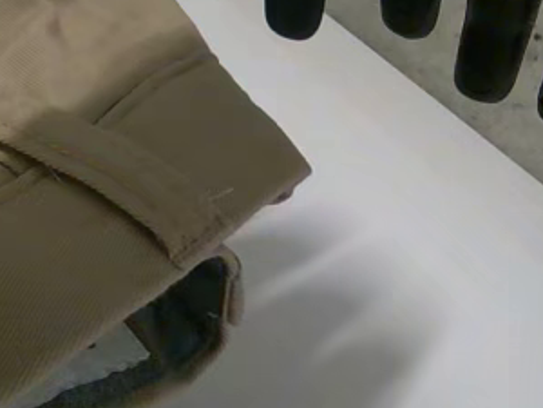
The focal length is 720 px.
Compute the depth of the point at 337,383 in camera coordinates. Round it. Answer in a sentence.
The image puts the point at 337,383 at a depth of 30 cm.
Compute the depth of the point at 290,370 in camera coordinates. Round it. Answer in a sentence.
The image puts the point at 290,370 at a depth of 29 cm.
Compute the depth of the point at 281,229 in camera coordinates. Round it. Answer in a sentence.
The image puts the point at 281,229 at a depth of 36 cm.
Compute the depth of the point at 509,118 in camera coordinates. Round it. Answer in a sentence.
The image puts the point at 509,118 at a depth of 54 cm.
